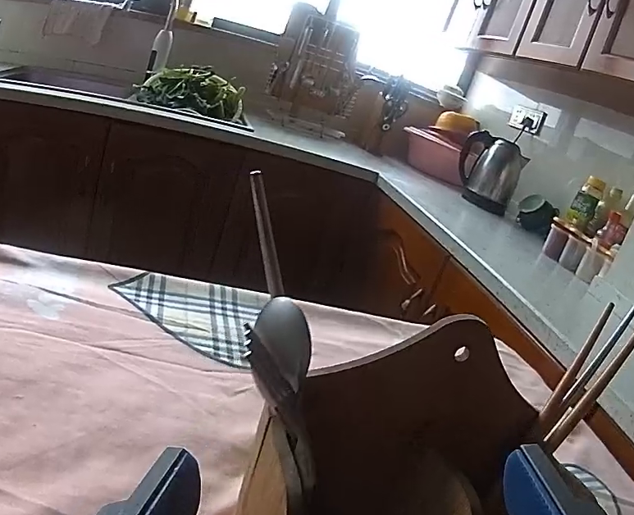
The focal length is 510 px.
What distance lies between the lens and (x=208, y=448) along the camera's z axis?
1.072 ft

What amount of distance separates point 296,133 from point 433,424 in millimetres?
1428

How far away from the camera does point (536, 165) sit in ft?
5.100

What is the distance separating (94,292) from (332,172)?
0.935 meters

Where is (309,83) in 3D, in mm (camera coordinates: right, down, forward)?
(-29, -571, 1590)

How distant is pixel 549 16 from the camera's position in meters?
1.205

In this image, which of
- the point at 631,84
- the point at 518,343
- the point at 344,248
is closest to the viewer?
the point at 518,343

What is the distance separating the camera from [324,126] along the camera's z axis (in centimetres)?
167.2

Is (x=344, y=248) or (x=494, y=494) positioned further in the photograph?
(x=344, y=248)

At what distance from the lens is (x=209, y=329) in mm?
471

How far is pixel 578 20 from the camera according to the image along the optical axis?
1092 mm

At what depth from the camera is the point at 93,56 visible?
1525mm

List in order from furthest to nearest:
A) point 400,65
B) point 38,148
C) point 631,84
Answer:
point 400,65 > point 38,148 > point 631,84

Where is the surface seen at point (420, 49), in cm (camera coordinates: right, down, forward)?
(41.9, -88.7, 198.6)

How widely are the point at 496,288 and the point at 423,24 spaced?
1515 mm

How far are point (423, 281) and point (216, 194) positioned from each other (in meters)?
0.582

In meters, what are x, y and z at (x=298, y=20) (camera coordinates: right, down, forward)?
(-0.070, -0.789, 1.549)

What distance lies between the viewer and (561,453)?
0.439 meters

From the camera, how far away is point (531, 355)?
69.3cm

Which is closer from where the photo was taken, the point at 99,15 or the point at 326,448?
the point at 326,448

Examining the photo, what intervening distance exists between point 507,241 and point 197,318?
0.869m

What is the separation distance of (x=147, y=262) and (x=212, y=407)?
1032 millimetres

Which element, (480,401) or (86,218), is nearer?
(480,401)
